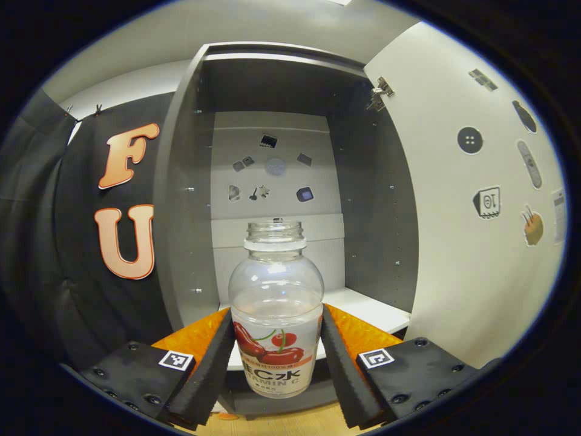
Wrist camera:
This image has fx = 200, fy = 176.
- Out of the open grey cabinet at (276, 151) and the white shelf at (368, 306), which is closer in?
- That's the white shelf.
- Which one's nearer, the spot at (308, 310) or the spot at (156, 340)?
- I'd say the spot at (308, 310).
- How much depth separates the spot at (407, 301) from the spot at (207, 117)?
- About 3.1 inches.
